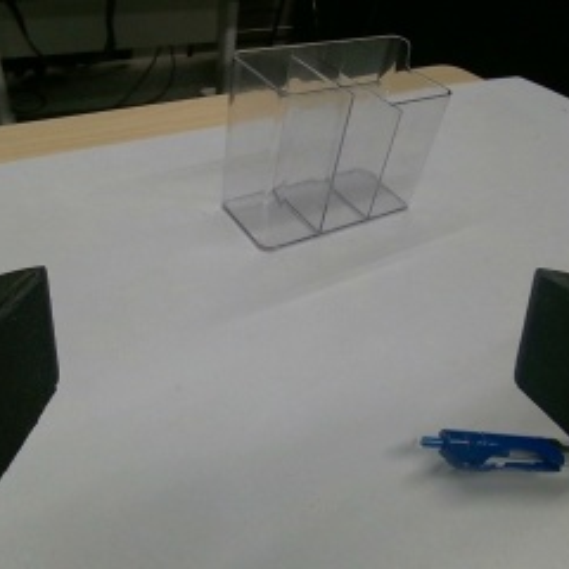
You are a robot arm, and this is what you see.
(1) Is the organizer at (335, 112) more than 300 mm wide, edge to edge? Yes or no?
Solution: no
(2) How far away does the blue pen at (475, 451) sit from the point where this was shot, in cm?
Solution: 21.7 cm
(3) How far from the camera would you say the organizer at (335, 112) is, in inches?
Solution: 10.8 in
